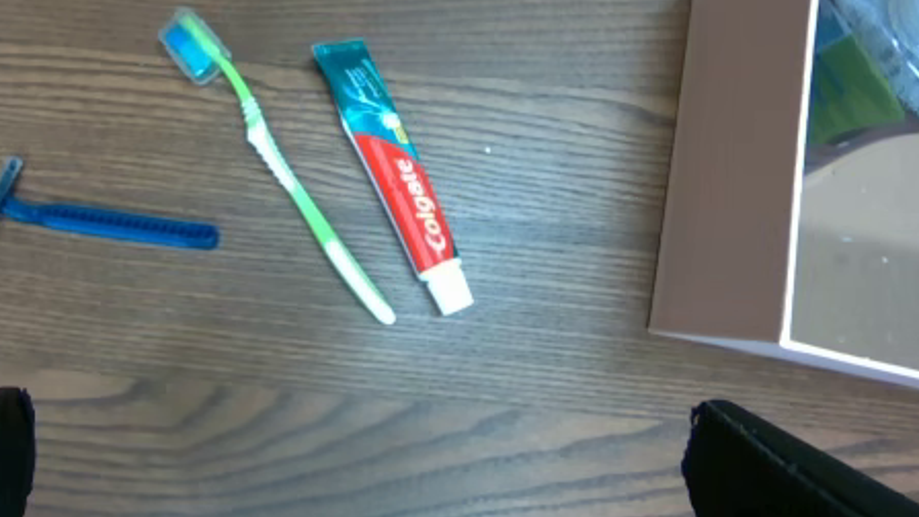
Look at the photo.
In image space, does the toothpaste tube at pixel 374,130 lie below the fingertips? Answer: No.
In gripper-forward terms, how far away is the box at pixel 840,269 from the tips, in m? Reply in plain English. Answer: Moving straight along its axis, the tool tip reaches the level of the box at pixel 840,269 after 0.21 m.
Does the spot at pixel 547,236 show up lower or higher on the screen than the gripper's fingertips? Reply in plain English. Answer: The spot at pixel 547,236 is higher in the image.
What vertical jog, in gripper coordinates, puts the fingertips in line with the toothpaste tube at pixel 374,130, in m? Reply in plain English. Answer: The up/down move of the end effector in its own frame that lines it up with the toothpaste tube at pixel 374,130 is 0.04 m down.
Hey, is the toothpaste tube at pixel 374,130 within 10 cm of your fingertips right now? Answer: no
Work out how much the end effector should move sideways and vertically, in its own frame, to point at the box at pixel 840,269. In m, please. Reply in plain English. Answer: To center the box at pixel 840,269 on the tool axis, the gripper moves 0.24 m to the right and 0.11 m down.
